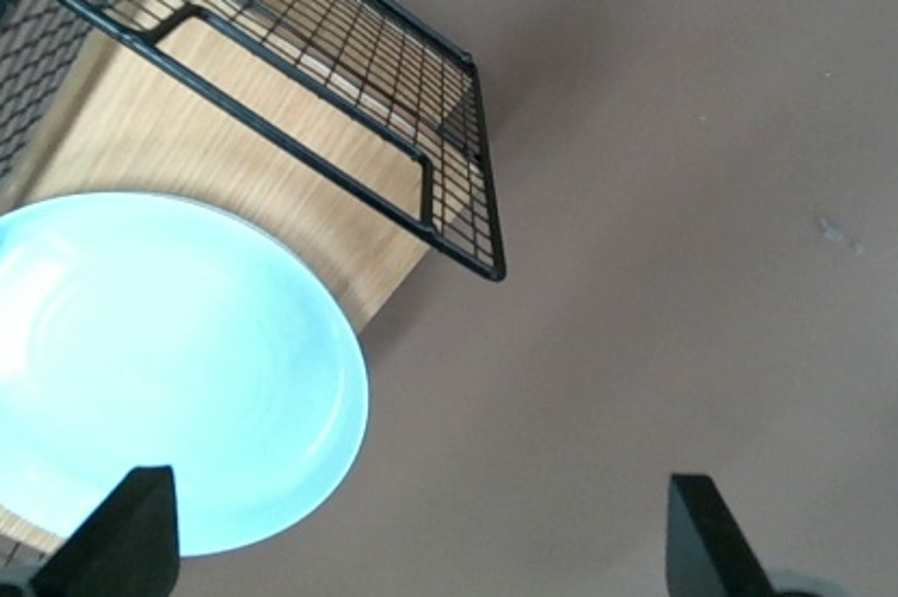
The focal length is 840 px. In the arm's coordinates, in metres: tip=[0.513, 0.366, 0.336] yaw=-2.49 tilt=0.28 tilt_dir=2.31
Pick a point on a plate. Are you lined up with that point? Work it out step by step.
Plate: at (102, 336)
Going straight down, the gripper lands at: (444, 62)
Offset right in the image ≈ -0.146 m
Offset up in the image ≈ -0.072 m
Image right, in the arm's axes = (cos(yaw), sin(yaw)) = (cos(-2.49), sin(-2.49)) = (-0.795, -0.606)
Image up, in the arm's axes = (-sin(yaw), cos(yaw)) = (0.606, -0.795)
Move = offset right · image right + offset up · image up = -0.146 · (-0.795, -0.606) + (-0.072) · (0.606, -0.795) = (0.072, 0.146) m
New position = tip + move = (0.513, 0.366) + (0.072, 0.146) = (0.585, 0.512) m
Length of the move = √(0.072² + 0.146²) = 0.163 m
Lined up (within 0.02 m)? 0.163 ≥ 0.02, so no
